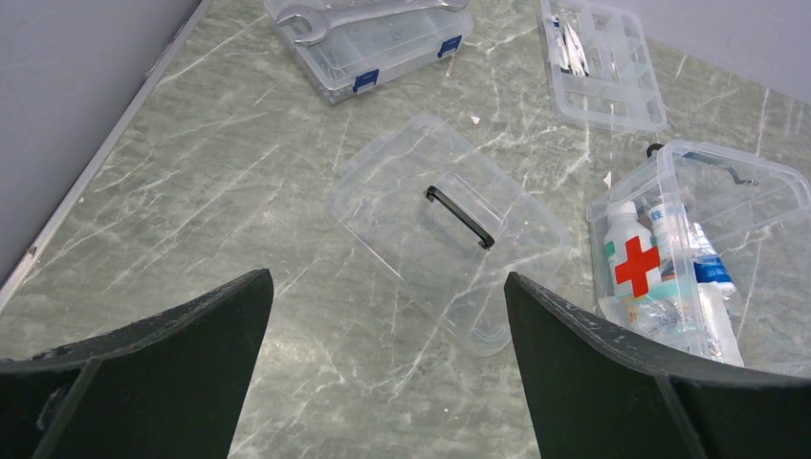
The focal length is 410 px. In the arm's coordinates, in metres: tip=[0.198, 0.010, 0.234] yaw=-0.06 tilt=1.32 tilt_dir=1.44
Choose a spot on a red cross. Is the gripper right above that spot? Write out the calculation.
Red cross: pixel (643, 260)
Spot straight below the gripper: (330, 357)
Error right in the picture ≈ 0.277 m
Error up in the picture ≈ 0.089 m
Picture right, in the arm's axes = (cos(yaw), sin(yaw)) = (cos(-0.06), sin(-0.06)) = (0.998, -0.060)
Picture up, in the arm's axes = (-sin(yaw), cos(yaw)) = (0.060, 0.998)
Move = error right · picture right + error up · picture up = 0.277 · (0.998, -0.060) + 0.089 · (0.060, 0.998) = (0.282, 0.072) m
Target = tip + move = (0.198, 0.010) + (0.282, 0.072) = (0.480, 0.082) m
Distance to move = √(0.282² + 0.072²) = 0.291 m
Lined up (within 0.02 m)? 0.291 ≥ 0.02, so no
